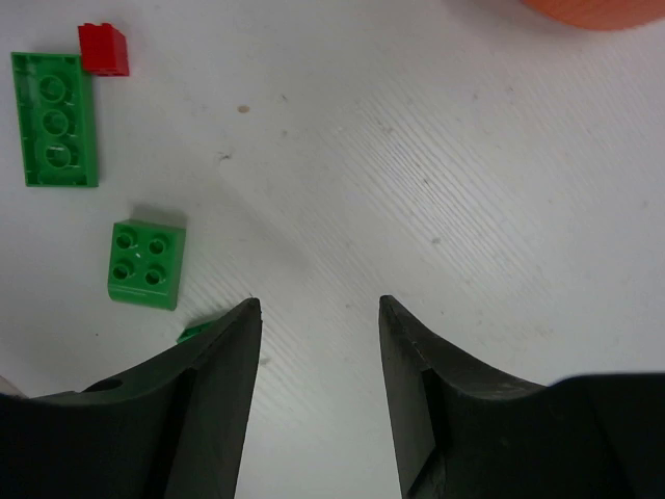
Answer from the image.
sideways move to the long green brick at column 54, row 87: 13cm to the left
fingertip-to-square green brick at column 147, row 250 distance: 11cm
depth to the long green brick at column 54, row 87: 20cm
